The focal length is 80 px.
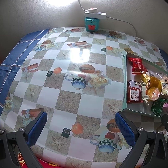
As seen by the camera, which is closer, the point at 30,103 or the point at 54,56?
the point at 30,103

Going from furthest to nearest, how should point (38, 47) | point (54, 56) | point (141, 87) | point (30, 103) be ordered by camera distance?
point (38, 47)
point (54, 56)
point (30, 103)
point (141, 87)

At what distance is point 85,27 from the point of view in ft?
1.459

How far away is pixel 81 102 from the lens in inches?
8.80

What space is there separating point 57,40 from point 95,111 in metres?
0.392

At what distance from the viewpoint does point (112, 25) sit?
40.1cm

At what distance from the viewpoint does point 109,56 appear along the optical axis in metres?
0.309

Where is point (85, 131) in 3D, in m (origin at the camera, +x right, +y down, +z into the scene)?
(0.005, 0.120, 0.184)

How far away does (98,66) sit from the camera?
0.283 m

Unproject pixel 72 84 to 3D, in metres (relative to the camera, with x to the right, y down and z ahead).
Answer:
(-0.036, 0.001, 0.251)

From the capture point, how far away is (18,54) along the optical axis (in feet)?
1.164

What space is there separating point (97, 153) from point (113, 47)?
40.8cm

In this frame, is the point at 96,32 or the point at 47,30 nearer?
the point at 96,32

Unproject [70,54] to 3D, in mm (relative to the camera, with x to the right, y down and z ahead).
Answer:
(-53, -118, 315)

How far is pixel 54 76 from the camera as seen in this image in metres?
0.265

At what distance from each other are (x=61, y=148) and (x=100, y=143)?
0.101 meters

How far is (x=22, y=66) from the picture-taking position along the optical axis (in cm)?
30.3

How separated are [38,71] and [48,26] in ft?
1.410

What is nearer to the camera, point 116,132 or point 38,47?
point 116,132

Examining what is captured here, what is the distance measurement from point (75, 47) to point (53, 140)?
1.182ft

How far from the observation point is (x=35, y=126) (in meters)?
0.069

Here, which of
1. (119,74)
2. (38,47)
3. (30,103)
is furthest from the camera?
(38,47)

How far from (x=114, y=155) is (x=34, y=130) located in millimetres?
207
